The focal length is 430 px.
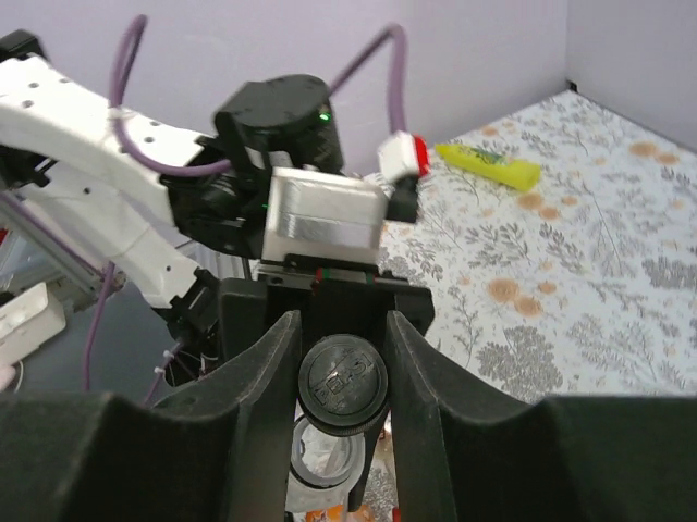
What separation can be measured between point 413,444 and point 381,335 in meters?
0.138

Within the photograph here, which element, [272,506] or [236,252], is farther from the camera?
[236,252]

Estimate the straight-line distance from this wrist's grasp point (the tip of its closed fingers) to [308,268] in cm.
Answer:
7.4

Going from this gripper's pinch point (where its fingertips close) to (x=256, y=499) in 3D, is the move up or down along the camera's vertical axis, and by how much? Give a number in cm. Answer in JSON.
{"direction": "down", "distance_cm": 2.4}

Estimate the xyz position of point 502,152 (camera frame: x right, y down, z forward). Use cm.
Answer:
(27.7, -20.4, 76.8)

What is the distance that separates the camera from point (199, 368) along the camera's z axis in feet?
2.028

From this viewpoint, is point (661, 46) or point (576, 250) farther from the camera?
point (661, 46)

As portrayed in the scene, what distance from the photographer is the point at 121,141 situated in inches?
12.44

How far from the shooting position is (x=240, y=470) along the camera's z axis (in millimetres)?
66

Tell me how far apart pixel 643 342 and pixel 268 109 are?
0.469m

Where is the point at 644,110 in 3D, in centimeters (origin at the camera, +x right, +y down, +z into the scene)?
(50.1, -26.4, 71.7)

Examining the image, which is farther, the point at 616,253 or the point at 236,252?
the point at 616,253

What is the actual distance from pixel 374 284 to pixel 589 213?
52.7 centimetres

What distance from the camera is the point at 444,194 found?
733 mm

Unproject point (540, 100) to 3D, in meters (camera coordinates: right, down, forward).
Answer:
(0.404, -0.348, 0.893)

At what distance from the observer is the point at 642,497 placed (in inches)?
1.15

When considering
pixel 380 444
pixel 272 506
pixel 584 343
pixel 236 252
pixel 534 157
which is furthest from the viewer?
pixel 534 157

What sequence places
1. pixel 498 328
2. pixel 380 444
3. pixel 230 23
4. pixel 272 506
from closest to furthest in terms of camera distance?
pixel 272 506 → pixel 380 444 → pixel 498 328 → pixel 230 23

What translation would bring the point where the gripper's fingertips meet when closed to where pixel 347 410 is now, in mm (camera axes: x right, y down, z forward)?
(1, 25, -21)

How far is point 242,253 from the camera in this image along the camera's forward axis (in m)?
0.316

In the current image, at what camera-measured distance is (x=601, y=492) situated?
3.0cm

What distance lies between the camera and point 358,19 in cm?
69.1

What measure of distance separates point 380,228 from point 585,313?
438mm

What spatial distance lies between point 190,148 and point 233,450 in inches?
11.94

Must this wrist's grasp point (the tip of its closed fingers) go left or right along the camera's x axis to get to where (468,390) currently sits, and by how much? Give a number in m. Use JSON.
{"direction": "right", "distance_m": 0.024}

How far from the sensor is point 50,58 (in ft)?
1.967

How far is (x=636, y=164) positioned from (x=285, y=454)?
2.430 feet
